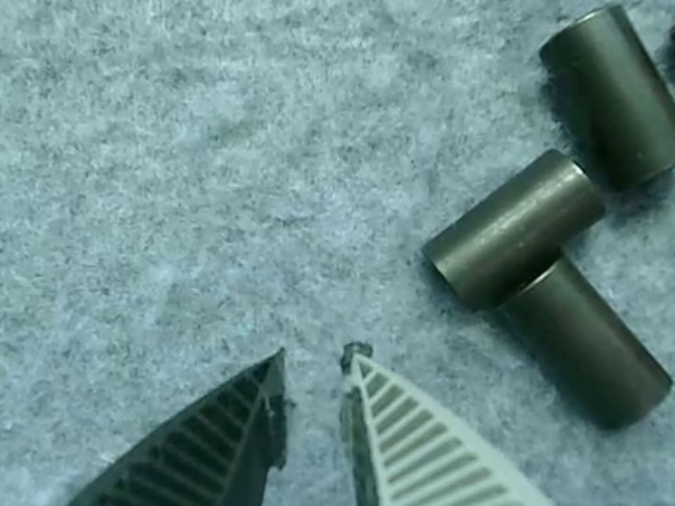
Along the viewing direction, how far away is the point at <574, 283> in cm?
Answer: Roughly 14.1 cm.
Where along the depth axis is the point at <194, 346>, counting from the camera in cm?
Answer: Roughly 15.9 cm.
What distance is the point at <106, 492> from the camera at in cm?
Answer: Roughly 9.6 cm.
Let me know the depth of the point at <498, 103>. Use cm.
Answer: Roughly 15.6 cm.
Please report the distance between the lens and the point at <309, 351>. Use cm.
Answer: Roughly 15.7 cm.
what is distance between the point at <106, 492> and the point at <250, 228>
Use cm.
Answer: Roughly 7.5 cm.
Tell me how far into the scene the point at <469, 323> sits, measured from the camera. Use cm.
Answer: Roughly 15.5 cm.
